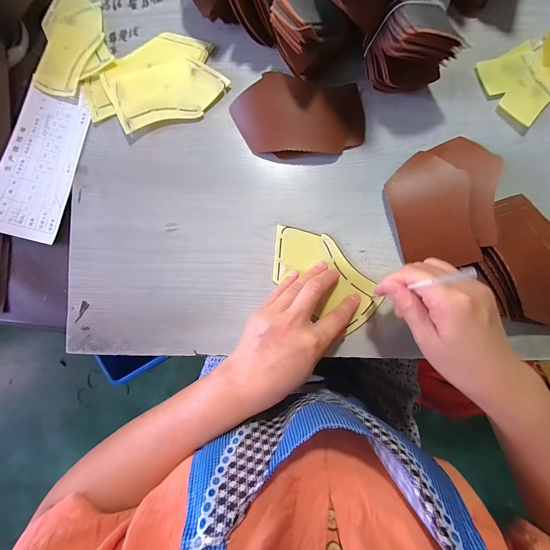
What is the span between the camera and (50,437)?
46.79 inches

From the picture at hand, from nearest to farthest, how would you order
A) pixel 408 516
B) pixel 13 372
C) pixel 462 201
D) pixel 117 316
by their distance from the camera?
pixel 408 516, pixel 462 201, pixel 117 316, pixel 13 372

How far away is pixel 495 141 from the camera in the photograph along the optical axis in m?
0.292

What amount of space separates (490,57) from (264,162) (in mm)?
324

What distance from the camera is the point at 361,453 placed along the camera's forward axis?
20.4 centimetres

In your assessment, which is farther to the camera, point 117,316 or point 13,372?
point 13,372

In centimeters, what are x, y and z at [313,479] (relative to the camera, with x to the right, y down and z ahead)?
(3.1, 16.4, 18.6)

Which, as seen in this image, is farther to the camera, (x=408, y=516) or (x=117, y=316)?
(x=117, y=316)

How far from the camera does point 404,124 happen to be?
292 millimetres

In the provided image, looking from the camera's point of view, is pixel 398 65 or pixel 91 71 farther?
pixel 91 71

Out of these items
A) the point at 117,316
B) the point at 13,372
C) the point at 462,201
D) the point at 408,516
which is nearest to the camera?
the point at 408,516

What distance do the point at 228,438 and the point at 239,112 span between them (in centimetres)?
36.2

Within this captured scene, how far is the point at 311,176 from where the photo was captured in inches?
11.35

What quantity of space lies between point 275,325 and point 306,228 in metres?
0.127

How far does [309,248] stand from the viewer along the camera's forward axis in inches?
10.92

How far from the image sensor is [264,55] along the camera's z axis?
0.302 meters

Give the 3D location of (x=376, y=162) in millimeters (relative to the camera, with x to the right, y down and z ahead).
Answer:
(127, -140, 291)

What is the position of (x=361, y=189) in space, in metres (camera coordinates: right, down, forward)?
(0.108, -0.107, 0.290)

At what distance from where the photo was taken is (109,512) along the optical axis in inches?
8.42

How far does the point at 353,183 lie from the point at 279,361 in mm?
228

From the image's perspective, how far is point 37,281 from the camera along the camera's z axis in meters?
0.288

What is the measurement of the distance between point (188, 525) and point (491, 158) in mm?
437

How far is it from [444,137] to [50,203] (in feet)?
1.628
